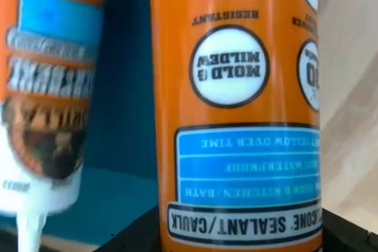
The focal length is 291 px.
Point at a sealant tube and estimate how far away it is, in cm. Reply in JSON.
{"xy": [236, 145], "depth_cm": 6.1}
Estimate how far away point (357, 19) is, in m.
0.169
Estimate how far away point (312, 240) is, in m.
0.068
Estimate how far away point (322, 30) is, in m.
0.174
